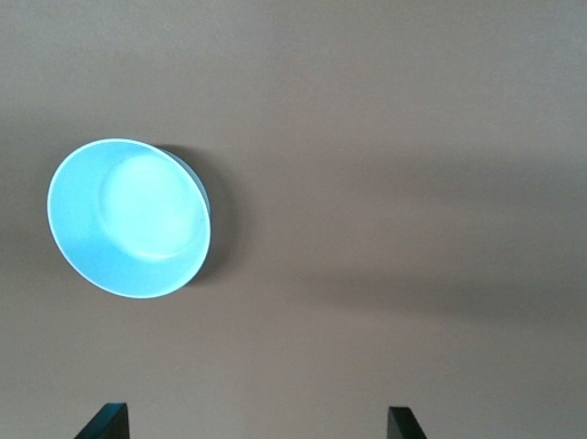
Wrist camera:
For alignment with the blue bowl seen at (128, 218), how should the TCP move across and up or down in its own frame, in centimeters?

11.9 left, then 6.6 up

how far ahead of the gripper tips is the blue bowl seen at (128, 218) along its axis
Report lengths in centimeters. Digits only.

20.6

